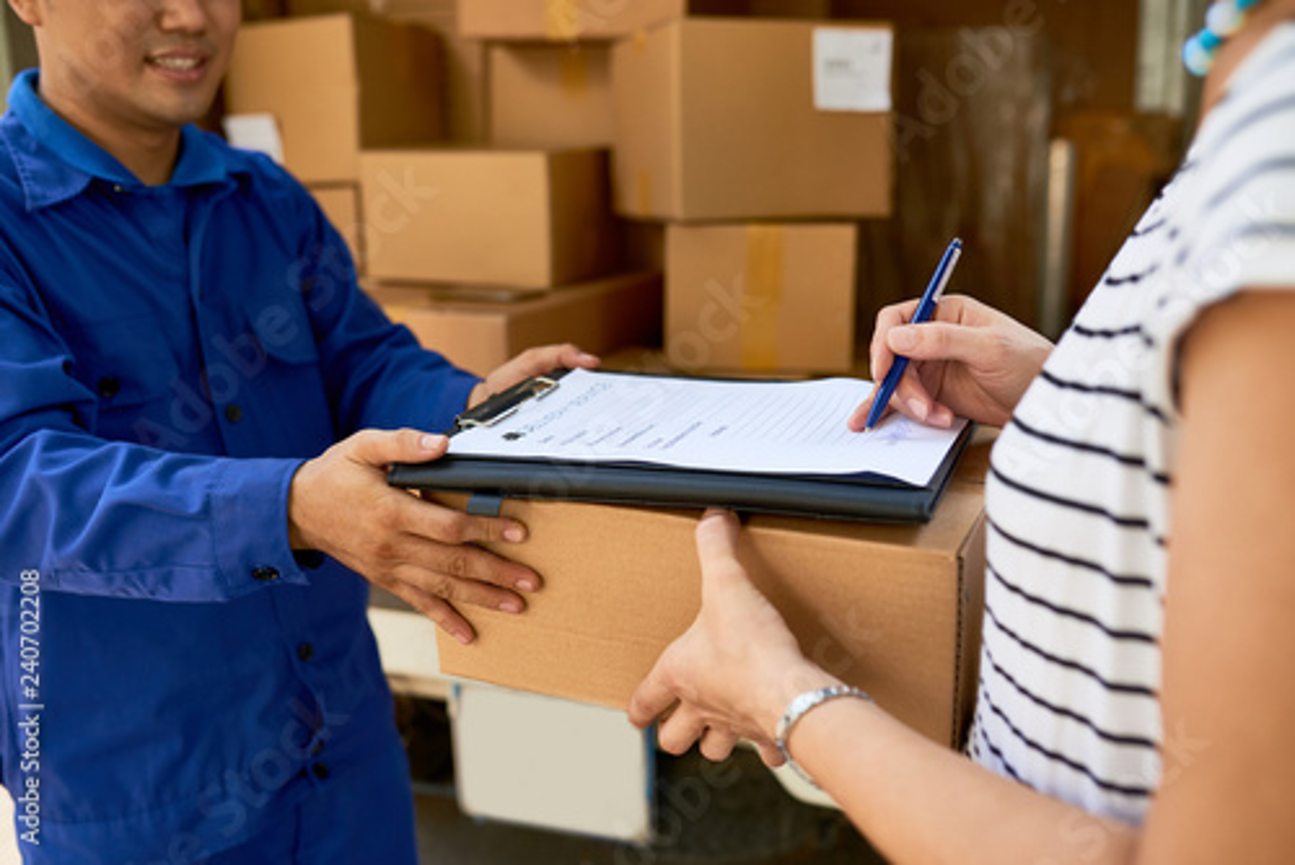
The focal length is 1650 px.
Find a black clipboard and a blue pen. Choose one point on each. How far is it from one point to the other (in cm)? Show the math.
Black clipboard: pixel (669, 480), depth ≈ 89.5 cm
Blue pen: pixel (915, 319), depth ≈ 101.9 cm
Offset across the image ≈ 18.1 cm
Depth offset = 101.9 − 89.5 = 12.4 cm
Distance = √(offset across the image² + depth offset²) = √(18.1² + 12.4²) = 21.9 cm
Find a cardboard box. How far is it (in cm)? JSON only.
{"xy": [801, 571], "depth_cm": 88.0}
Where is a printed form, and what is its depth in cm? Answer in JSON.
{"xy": [710, 428], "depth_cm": 98.5}
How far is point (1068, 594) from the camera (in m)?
0.778
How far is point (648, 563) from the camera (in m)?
0.917
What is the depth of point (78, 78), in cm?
123.4
